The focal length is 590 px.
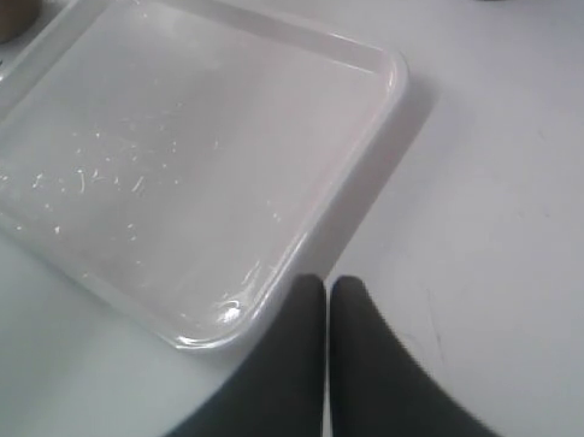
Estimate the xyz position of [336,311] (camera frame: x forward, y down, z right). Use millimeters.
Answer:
(102, 16, 8)

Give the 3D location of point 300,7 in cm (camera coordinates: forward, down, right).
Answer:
(35.4, -12.8, 0.5)

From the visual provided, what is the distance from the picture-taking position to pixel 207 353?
25.9 centimetres

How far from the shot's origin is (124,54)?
37.6cm

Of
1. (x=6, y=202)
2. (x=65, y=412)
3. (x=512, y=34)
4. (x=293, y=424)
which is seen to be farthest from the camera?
(x=6, y=202)

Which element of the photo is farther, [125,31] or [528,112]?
[125,31]

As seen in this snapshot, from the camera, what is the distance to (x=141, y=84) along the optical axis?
35.8 cm

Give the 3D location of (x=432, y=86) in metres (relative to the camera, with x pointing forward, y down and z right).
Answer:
(0.297, -0.068, 0.072)

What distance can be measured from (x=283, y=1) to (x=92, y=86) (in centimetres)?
12.9

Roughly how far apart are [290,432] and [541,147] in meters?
0.232

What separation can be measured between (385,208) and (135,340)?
0.128 m

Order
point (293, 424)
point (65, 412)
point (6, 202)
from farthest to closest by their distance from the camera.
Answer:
point (6, 202)
point (65, 412)
point (293, 424)

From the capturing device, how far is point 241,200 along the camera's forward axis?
296 mm

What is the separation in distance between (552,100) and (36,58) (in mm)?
311

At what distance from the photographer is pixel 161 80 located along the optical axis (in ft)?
1.164

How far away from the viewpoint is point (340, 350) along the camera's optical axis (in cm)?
9.2

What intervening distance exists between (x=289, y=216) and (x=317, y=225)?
0.021 meters

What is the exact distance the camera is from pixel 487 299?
23.9 cm

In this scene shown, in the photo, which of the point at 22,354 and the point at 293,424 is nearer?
the point at 293,424

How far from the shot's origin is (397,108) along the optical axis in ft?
0.953

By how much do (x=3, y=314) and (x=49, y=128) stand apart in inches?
4.56

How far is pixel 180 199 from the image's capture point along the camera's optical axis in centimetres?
30.7

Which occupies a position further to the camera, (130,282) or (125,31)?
(125,31)
